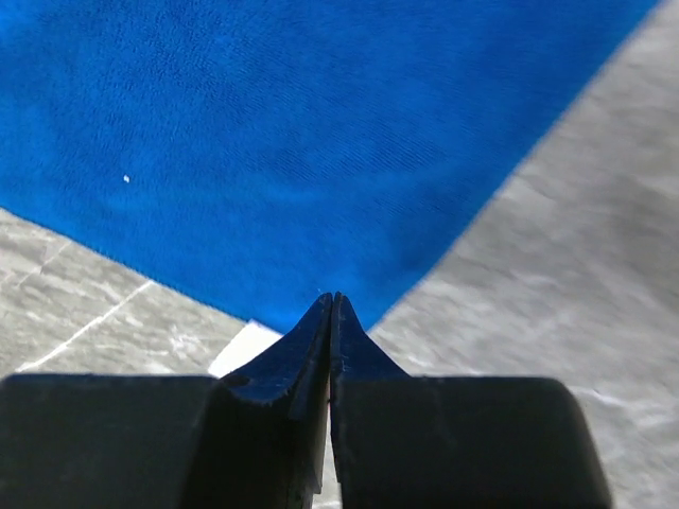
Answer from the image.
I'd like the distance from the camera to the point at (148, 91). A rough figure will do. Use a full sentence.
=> The point at (148, 91) appears at a camera distance of 16cm.
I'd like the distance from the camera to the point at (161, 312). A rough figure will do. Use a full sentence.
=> The point at (161, 312) appears at a camera distance of 22cm.
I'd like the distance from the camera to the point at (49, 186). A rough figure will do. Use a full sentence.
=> The point at (49, 186) appears at a camera distance of 18cm.
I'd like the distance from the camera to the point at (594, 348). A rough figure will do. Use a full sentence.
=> The point at (594, 348) appears at a camera distance of 20cm.
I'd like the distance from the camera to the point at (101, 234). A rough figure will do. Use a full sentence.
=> The point at (101, 234) appears at a camera distance of 20cm.
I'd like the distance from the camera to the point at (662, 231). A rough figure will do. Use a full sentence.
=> The point at (662, 231) appears at a camera distance of 16cm.
